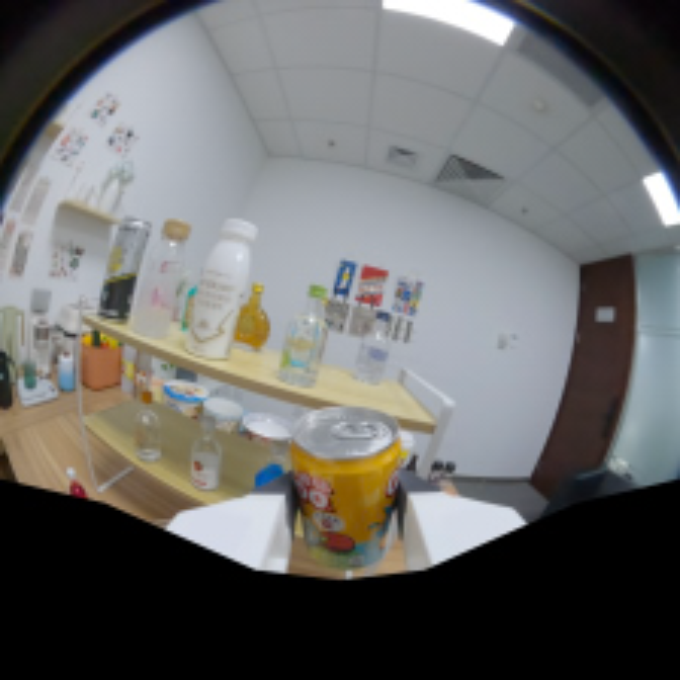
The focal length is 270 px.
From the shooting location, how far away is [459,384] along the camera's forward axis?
2.071m

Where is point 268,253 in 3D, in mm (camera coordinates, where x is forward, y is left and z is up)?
(2043, 587, 727)

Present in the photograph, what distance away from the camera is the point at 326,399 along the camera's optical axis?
0.227 metres

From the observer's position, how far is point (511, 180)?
141.8 centimetres

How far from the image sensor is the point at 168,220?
245 millimetres

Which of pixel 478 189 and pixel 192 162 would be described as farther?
pixel 478 189

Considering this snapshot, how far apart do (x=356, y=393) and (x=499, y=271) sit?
2.338 m

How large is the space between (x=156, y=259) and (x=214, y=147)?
1.654 meters

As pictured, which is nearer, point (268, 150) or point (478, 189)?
point (478, 189)

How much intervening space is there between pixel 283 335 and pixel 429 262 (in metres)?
1.322

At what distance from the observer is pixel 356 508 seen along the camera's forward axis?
90mm

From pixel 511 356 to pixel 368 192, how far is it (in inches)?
75.90

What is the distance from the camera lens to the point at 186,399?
619 mm

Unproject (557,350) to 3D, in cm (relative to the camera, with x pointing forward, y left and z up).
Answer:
(204.0, -223.2, -9.0)

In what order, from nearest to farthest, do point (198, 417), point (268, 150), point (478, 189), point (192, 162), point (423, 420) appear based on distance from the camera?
point (423, 420) → point (198, 417) → point (192, 162) → point (478, 189) → point (268, 150)

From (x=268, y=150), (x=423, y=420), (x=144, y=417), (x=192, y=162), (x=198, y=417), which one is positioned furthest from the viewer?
(x=268, y=150)

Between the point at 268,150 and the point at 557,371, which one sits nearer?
the point at 268,150

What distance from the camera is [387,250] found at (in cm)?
202.7

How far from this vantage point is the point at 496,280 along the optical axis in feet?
6.620

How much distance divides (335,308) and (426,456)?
1.873 meters

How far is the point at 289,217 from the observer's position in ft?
6.648

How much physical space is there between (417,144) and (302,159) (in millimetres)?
1083

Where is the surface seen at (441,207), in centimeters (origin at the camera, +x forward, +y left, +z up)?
(199.6, -89.1, 117.8)
